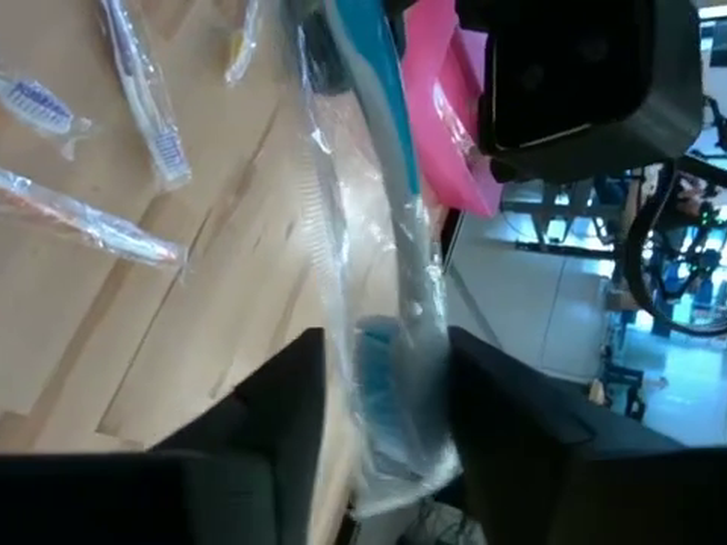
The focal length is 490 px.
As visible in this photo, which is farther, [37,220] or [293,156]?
[293,156]

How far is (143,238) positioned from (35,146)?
3.21 inches

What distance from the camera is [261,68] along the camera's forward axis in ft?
1.238

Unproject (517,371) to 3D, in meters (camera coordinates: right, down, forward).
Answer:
(0.025, 0.016, 0.083)

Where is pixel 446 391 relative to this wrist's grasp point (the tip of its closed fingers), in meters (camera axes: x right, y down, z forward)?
(0.009, 0.006, -0.012)

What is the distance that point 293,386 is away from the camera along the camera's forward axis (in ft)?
0.247

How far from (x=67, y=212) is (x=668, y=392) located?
5.238 m

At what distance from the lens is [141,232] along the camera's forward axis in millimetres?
310

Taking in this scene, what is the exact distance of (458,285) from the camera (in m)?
3.111

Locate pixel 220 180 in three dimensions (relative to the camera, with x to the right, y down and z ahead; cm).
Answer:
(-10.6, -6.8, 35.9)

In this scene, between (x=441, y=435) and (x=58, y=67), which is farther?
(x=58, y=67)

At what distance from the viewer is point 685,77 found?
12.7 cm

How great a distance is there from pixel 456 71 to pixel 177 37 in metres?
0.446

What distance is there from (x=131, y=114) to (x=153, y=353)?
0.156 metres

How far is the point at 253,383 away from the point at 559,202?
3716mm

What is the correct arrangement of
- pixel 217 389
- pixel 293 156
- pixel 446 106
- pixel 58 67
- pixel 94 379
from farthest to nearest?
pixel 446 106 → pixel 293 156 → pixel 217 389 → pixel 94 379 → pixel 58 67

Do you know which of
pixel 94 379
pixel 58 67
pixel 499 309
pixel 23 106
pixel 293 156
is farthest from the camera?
pixel 499 309

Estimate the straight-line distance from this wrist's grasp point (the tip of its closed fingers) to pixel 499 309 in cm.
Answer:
387.4

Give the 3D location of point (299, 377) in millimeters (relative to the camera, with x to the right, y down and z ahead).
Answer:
(-10, 17, 79)

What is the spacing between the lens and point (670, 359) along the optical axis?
4.552 meters

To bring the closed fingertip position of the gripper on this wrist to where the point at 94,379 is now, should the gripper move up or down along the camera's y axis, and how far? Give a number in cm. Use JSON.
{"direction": "down", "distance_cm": 4.8}

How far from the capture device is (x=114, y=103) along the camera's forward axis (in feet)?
0.931

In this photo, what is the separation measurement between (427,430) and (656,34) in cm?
11.1

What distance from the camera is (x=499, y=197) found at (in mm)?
685

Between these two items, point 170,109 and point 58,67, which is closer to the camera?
point 58,67

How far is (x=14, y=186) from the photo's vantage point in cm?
24.1

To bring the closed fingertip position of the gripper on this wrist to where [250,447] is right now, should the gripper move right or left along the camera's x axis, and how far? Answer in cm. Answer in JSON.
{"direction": "left", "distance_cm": 2.0}
